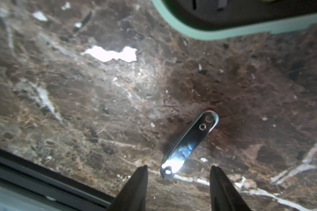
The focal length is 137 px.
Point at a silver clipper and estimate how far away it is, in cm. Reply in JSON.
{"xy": [190, 142], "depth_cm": 9.5}
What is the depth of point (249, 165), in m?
0.107
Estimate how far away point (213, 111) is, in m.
0.090
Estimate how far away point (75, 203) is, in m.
0.159
